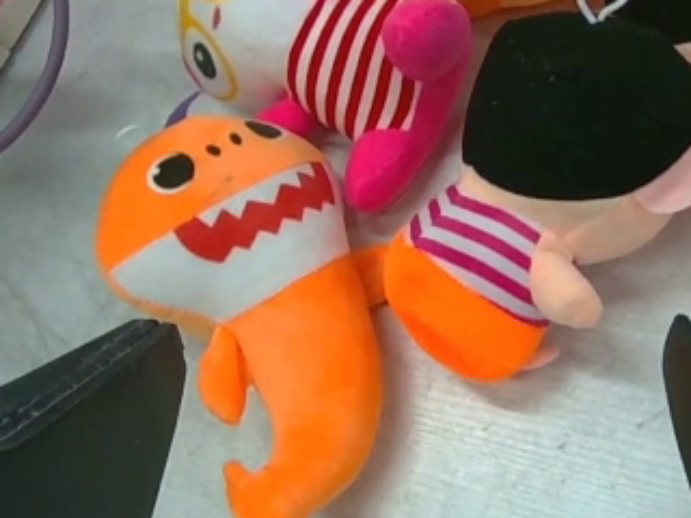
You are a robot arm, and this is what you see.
Which direction should the gripper move sideways to line up with the black-head doll located at (568, 137)?
(a) right
(b) left
Answer: (a)
The goggle doll located at (288, 18) to the right of the gripper?
(a) No
(b) Yes
Answer: (a)
Tell me if the goggle doll located at (288, 18) is up or down from the black-head doll located at (568, 137) in this photo.
(a) down
(b) up
Answer: (b)
Would moving the gripper ahead by 500 millimetres carry its fingertips past the goggle doll located at (288, 18)?
(a) No
(b) Yes
Answer: (b)
Advancing 240 millimetres: do the gripper fingertips pass the black-head doll located at (568, 137)?
(a) No
(b) Yes
Answer: (b)
